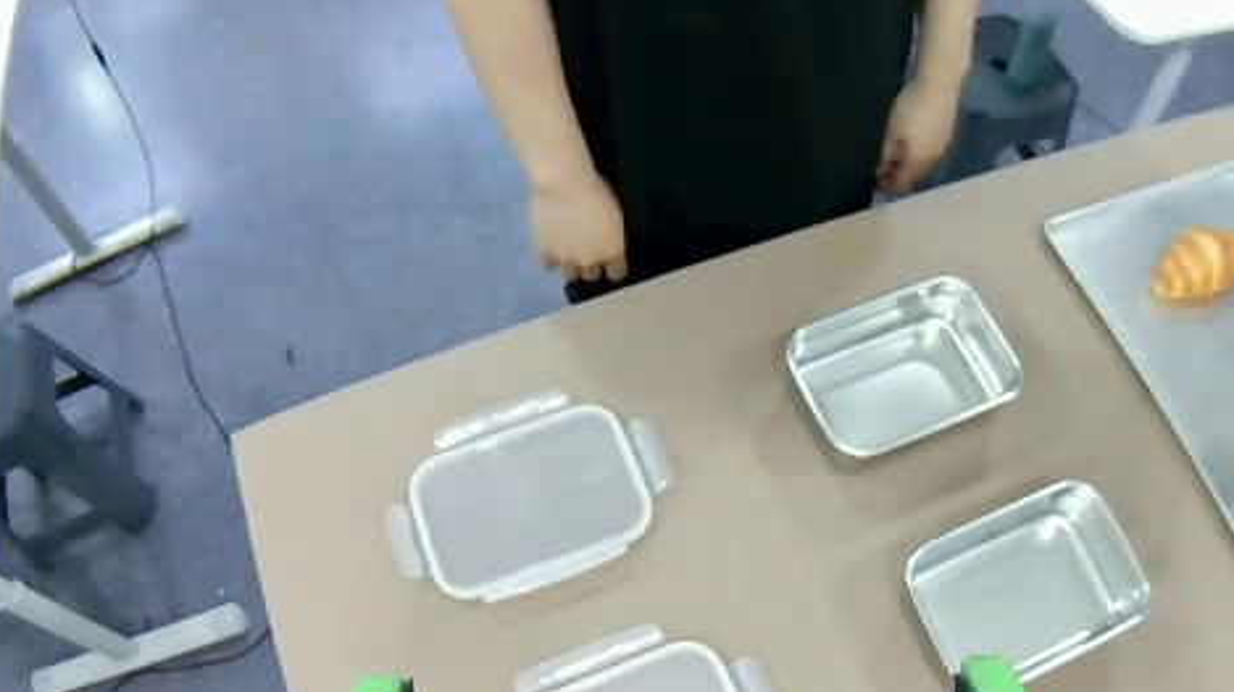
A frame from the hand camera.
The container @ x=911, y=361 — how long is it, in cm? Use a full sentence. The overall length of the container @ x=911, y=361 works out to 18.3 cm.
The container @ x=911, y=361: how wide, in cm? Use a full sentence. The span of the container @ x=911, y=361 from edge to edge is 12.4 cm.
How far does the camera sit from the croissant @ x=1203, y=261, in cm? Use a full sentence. The camera sees the croissant @ x=1203, y=261 at a depth of 84.3 cm.
